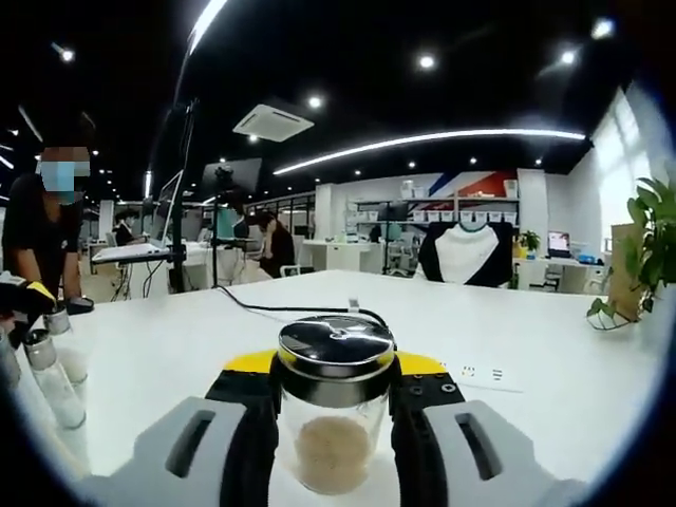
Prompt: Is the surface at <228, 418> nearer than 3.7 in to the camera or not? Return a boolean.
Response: true

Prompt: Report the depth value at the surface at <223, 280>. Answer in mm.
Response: roughly 1835 mm

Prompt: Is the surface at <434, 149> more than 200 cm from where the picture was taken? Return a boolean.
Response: true

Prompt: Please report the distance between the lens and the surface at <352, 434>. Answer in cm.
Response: roughly 8.5 cm

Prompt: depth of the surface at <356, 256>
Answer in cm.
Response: roughly 354.1 cm

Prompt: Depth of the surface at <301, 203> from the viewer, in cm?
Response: roughly 563.8 cm

